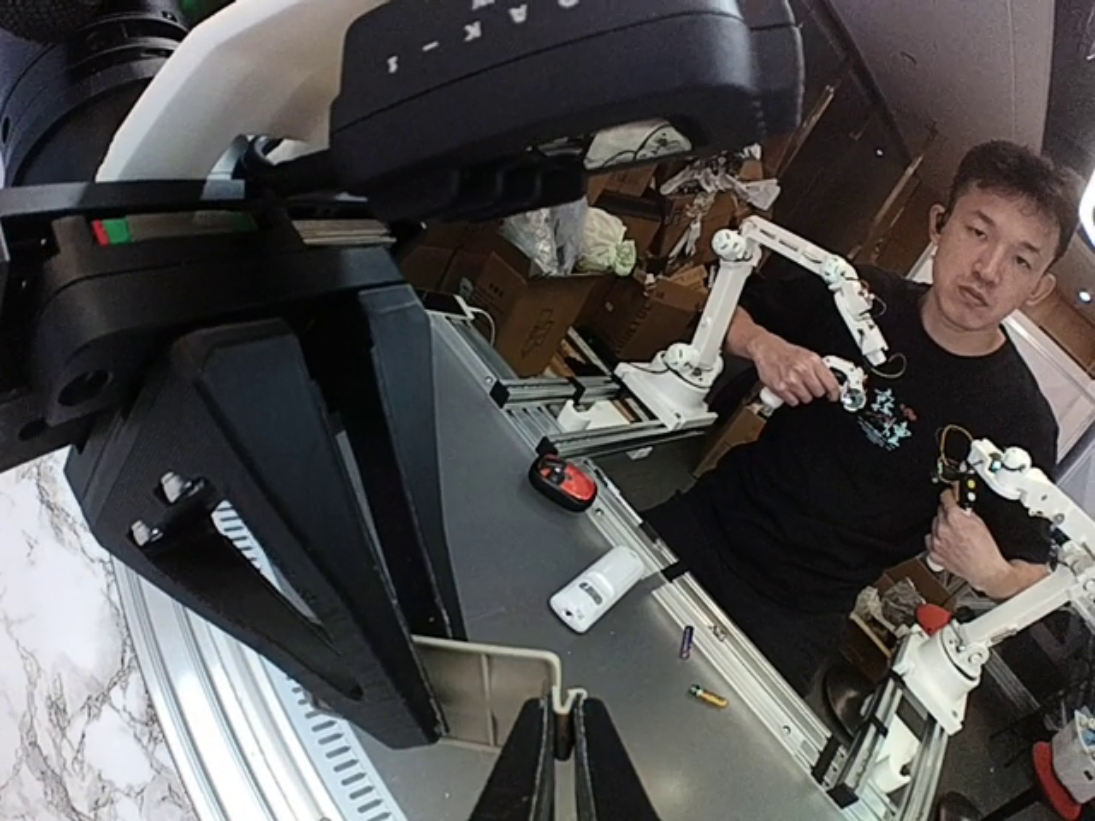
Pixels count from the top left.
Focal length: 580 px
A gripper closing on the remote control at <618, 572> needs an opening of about 4.5 cm.
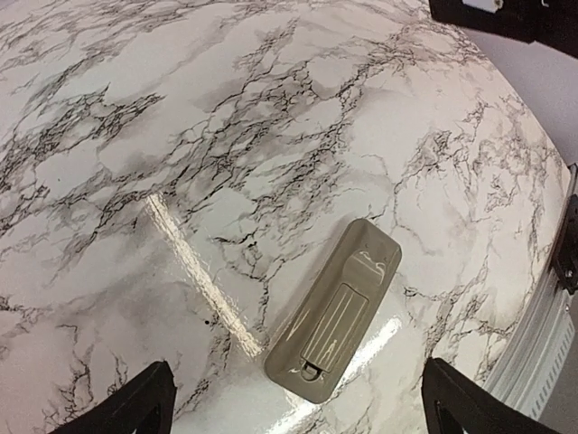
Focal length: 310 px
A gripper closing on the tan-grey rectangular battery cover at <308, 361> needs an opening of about 4.6 cm.
